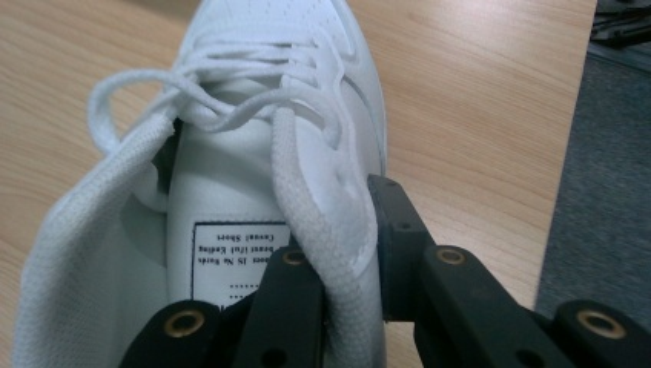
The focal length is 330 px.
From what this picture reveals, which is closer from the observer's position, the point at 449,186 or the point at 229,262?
the point at 229,262

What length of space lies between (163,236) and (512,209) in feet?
0.548

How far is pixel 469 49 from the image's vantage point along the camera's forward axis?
0.724ft

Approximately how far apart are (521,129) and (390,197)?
147 millimetres

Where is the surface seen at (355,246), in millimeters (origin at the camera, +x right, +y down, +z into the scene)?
(7, 14, 76)

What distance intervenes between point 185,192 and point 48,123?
159 mm

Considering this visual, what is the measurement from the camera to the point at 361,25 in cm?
22.8

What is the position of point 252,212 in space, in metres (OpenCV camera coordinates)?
(-0.022, 0.009, 0.102)

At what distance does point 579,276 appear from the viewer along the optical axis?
0.814 metres

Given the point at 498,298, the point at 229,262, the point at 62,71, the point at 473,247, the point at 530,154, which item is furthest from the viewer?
the point at 62,71

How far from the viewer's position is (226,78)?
10.7cm

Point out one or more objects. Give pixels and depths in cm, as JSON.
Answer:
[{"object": "shoe", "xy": [261, 154], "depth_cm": 10.4}]

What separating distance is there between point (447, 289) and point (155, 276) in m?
0.082

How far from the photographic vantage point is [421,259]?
0.074 metres

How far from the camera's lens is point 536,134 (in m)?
0.195

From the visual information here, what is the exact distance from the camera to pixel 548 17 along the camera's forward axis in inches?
9.15

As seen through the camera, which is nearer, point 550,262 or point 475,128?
point 475,128

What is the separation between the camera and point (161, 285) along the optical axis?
102 mm
